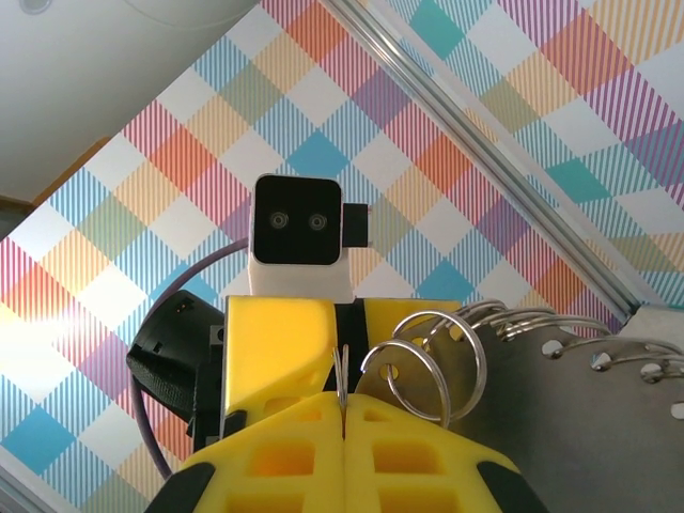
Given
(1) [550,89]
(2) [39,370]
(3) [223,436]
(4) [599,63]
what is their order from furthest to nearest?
(2) [39,370] → (1) [550,89] → (4) [599,63] → (3) [223,436]

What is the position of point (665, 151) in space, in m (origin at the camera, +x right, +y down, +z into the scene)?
(0.425, -0.138, 0.538)

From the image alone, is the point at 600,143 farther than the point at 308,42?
No

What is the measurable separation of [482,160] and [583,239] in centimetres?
25.4

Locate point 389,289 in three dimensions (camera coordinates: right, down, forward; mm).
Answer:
(100, 60, 805)

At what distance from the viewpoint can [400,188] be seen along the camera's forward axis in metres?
0.811

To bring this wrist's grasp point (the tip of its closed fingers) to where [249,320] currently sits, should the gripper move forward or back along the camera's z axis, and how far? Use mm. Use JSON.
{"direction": "forward", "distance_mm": 24}

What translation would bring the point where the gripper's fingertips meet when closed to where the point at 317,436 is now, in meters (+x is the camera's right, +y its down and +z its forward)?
(-0.005, -0.005, -0.021)

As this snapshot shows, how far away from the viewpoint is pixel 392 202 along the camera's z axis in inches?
31.83

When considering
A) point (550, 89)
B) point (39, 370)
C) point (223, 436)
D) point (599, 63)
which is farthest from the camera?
point (39, 370)

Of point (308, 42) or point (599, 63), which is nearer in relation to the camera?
point (599, 63)

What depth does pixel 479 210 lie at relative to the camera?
83.2cm

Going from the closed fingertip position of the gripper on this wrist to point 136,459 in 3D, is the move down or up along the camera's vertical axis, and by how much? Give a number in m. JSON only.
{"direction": "down", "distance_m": 0.322}

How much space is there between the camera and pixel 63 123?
86.75 inches

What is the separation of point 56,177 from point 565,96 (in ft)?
8.978

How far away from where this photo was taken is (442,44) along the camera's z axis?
2.280ft

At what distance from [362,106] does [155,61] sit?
206.0 cm

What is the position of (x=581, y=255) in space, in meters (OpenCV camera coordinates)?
(0.492, -0.004, 0.838)

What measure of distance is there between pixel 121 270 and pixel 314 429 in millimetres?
767

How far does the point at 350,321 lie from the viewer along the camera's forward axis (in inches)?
6.99

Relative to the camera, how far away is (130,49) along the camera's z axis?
7.079 ft

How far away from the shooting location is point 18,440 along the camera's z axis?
716mm

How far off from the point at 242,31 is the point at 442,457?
0.859 m

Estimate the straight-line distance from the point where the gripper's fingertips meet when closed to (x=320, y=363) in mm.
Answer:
18

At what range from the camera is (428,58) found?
75.3cm

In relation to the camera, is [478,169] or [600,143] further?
[478,169]

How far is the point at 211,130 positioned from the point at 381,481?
789 mm
